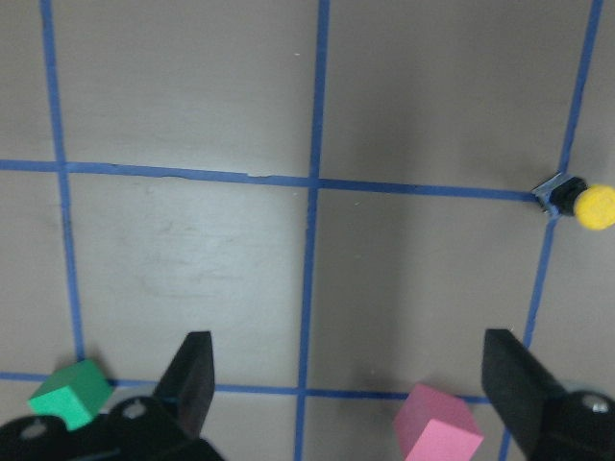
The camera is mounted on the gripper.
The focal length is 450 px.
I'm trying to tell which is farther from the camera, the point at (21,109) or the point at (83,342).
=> Looks like the point at (83,342).
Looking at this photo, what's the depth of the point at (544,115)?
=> Approximately 42.1 cm.
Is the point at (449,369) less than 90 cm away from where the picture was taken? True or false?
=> true
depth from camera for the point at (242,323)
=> About 47.5 cm.
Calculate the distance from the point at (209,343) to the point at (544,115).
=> Estimated: 40.0 cm.
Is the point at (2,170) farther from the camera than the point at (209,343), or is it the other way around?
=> The point at (2,170).
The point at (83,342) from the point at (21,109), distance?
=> My estimate is 24.2 cm.
